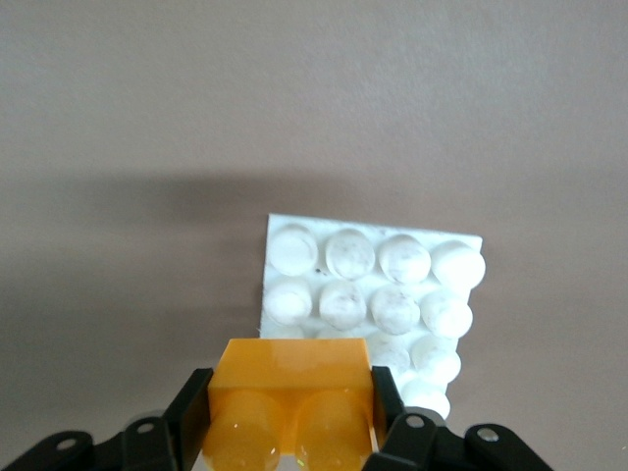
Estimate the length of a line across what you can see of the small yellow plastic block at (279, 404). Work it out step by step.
Real size ≈ 5.9 cm
Edges: (210, 404), (372, 404)
Size in pixels = 372 - 210 = 162 px
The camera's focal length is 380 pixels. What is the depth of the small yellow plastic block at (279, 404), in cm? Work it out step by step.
Depth = focal length * real size / size in pixels = 380 * 5.9 / 162 = 13.8 cm
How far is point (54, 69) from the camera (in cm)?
19.9
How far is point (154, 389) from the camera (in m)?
0.259
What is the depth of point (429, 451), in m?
0.098
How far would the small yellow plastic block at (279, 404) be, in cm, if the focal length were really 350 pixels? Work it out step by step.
Depth = focal length * real size / size in pixels = 350 * 5.9 / 162 = 12.7 cm
